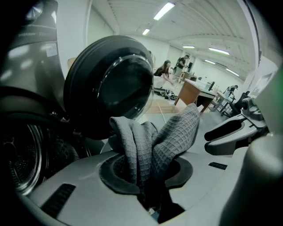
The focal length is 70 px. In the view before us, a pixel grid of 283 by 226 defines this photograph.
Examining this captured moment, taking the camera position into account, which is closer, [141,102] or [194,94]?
[141,102]

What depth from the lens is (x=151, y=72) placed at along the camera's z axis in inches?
11.94

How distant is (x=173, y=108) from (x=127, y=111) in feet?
3.747

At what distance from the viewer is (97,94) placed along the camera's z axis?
0.141 metres

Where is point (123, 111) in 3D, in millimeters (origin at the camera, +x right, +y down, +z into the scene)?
(-86, -6, 287)

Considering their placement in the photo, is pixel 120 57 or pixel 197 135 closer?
pixel 120 57

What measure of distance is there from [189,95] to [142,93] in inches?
38.45

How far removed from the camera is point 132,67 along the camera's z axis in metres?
0.194

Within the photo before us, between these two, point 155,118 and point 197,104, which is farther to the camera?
point 197,104

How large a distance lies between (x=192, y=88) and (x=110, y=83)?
1.145 metres

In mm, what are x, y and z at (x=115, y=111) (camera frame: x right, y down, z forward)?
(-102, -5, 233)

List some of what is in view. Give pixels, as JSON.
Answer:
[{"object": "grey waffle cloth", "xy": [174, 132]}]

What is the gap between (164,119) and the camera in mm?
846

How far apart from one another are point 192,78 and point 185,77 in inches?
26.01

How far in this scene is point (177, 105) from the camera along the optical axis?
1.364 metres

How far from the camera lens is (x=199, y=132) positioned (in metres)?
0.775

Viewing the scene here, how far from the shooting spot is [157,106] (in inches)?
46.39

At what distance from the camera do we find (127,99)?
0.883ft
